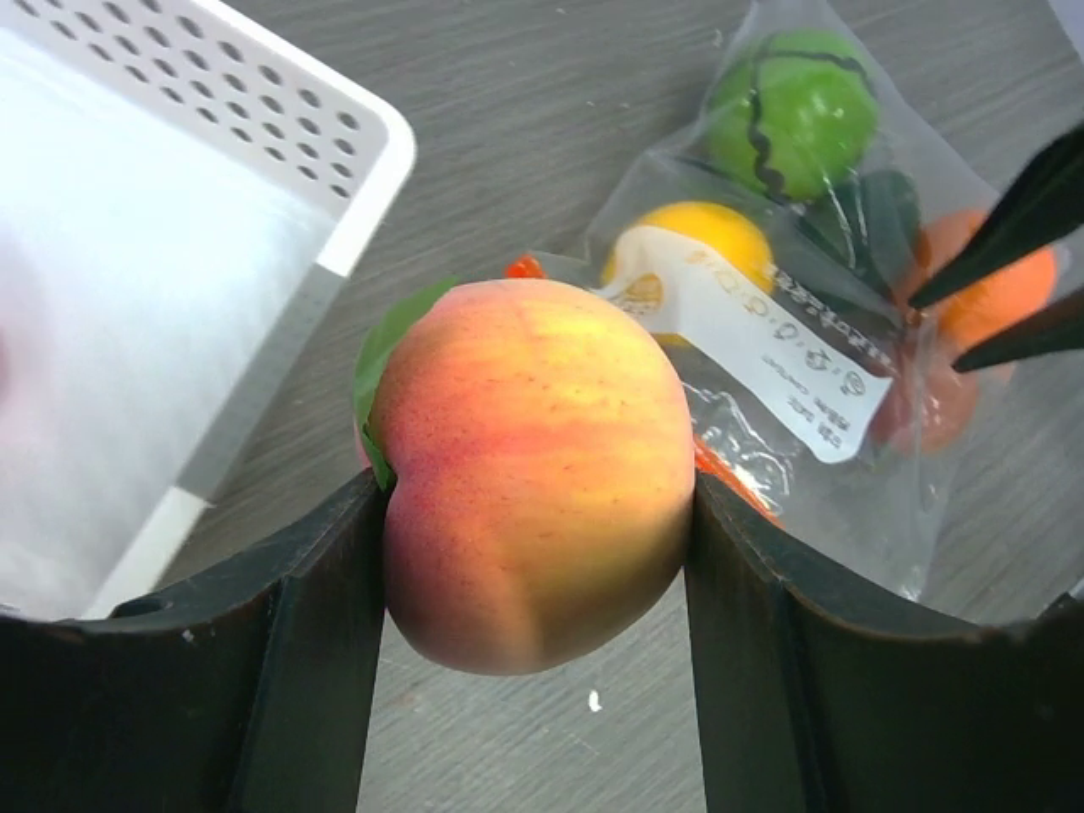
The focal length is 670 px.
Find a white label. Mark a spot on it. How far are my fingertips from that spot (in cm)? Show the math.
Where the fingertips would meet: at (532, 484), depth: about 14.9 cm
White label: at (674, 283), depth: about 26.9 cm
Forward = object depth - fingertip depth = 26.9 - 14.9 = 12.0 cm
Right of the fingertips: about 5.6 cm
Down from the fingertips: about -6.8 cm
Total distance = sqrt(forward^2 + right^2 + down^2) = sqrt(12.0^2 + 5.6^2 + (-6.8)^2) = 14.9 cm
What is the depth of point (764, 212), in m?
0.308
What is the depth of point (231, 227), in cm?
28.4
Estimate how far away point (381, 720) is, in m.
0.264
